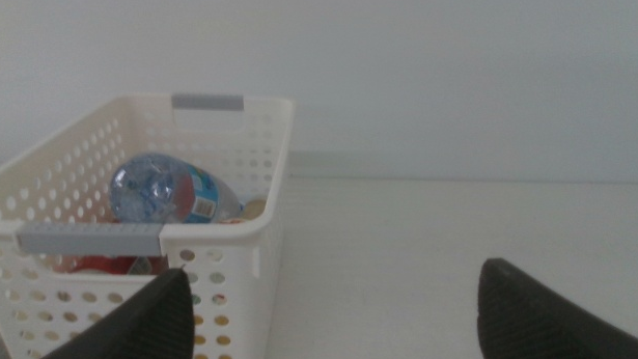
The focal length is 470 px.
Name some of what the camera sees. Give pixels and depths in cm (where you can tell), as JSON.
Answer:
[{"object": "clear water bottle", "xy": [159, 193]}, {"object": "dustbin", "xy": [222, 235], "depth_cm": 25.1}]

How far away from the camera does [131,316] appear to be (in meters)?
0.091

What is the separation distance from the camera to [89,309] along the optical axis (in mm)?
285

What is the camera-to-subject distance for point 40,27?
0.564 metres

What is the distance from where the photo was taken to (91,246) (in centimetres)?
25.3

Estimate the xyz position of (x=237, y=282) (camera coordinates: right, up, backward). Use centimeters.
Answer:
(-4.8, -6.1, -27.6)

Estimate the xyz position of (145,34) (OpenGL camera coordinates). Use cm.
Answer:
(-20.9, 17.5, -57.0)

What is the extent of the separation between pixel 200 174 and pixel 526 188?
0.465 m

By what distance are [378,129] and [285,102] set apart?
20.2cm

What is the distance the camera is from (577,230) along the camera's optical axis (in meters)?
0.563

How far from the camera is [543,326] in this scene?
0.089 metres

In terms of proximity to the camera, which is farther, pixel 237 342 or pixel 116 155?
pixel 116 155

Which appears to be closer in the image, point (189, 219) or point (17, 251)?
point (17, 251)

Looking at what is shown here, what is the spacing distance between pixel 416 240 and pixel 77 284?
0.367 metres

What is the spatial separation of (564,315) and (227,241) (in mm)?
194

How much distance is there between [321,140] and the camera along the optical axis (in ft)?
2.107

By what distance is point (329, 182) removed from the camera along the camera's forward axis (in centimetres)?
66.4

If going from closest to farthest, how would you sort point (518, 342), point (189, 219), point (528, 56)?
point (518, 342) < point (189, 219) < point (528, 56)
